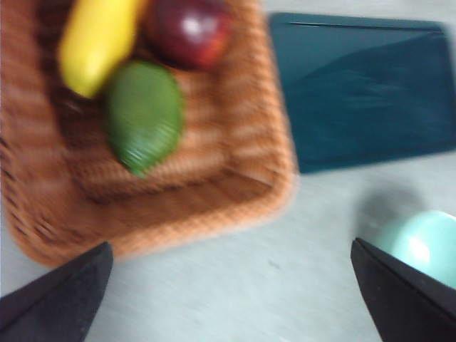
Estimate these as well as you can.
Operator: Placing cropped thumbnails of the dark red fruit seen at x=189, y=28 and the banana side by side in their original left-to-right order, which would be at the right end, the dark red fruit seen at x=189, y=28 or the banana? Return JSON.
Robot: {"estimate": "the dark red fruit"}
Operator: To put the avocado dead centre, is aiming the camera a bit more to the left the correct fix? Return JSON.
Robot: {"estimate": "yes"}
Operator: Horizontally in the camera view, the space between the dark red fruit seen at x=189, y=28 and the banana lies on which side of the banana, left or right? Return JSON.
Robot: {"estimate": "right"}
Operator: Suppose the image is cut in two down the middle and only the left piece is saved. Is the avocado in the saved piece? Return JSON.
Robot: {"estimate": "yes"}
